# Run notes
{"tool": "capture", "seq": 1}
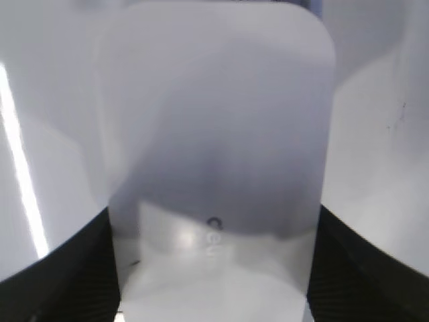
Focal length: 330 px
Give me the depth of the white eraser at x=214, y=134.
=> 8.7 centimeters
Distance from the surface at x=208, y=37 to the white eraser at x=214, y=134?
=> 2.4 centimeters
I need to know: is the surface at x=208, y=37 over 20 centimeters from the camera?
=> No
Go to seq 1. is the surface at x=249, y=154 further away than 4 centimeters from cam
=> Yes
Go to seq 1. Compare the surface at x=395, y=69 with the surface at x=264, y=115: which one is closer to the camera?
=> The surface at x=264, y=115
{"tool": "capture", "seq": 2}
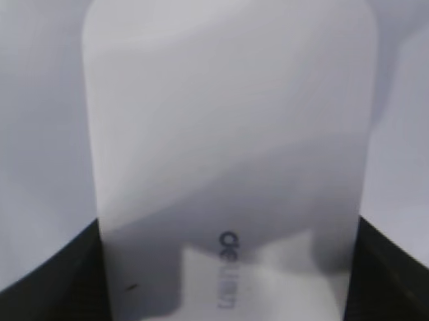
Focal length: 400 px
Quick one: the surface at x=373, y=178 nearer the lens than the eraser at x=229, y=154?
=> No
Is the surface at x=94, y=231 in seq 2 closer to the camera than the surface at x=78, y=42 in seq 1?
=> Yes
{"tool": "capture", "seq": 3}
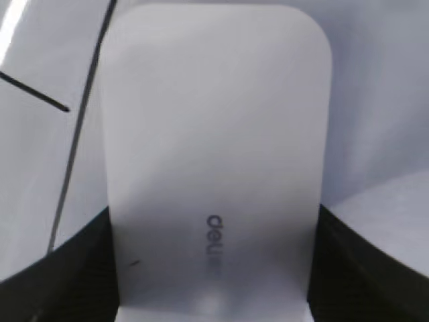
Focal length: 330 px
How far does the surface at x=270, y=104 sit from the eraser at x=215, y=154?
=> 2.0 centimeters
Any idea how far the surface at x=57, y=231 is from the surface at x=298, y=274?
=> 12.3 centimeters
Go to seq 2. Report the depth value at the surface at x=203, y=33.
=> 8.2 centimeters
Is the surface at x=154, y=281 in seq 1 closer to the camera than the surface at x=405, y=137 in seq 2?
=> Yes
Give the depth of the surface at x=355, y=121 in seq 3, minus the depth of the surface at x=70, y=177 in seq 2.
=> -9.1 centimeters
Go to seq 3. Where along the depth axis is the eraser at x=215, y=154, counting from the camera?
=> 9.0 centimeters
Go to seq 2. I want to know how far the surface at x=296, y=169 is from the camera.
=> 9.0 centimeters
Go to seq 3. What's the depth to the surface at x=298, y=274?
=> 10.1 centimeters
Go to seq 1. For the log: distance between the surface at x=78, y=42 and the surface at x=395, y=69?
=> 14.3 centimeters
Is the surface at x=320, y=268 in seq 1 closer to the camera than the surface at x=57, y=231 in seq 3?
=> Yes
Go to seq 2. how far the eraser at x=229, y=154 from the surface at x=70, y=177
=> 16.6 centimeters
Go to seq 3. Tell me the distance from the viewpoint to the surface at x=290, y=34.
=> 8.2 centimeters
